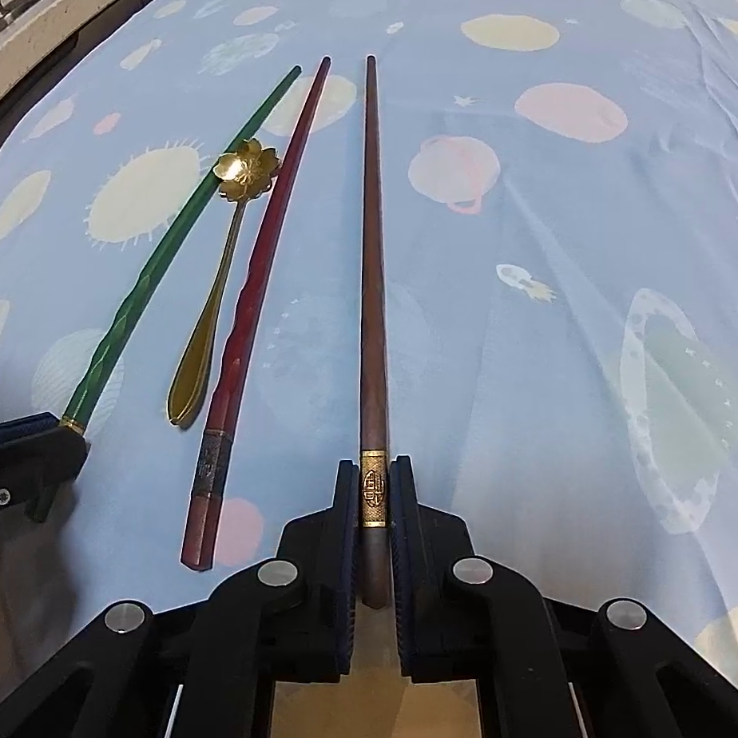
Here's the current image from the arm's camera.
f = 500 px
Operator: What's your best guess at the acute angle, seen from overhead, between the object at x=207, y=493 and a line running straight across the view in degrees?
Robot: Roughly 80°
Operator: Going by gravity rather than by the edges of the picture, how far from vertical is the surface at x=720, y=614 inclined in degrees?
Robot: Roughly 90°
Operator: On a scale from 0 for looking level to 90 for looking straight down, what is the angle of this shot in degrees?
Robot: Roughly 63°
